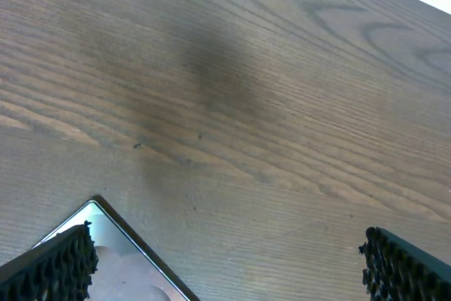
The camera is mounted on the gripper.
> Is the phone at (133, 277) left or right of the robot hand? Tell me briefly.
Left, that's it.
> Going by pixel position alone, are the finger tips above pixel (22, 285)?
Yes.
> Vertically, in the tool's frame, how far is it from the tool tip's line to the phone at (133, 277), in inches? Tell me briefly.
Estimate: 6.0 in down.
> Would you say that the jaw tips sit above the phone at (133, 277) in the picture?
Yes.
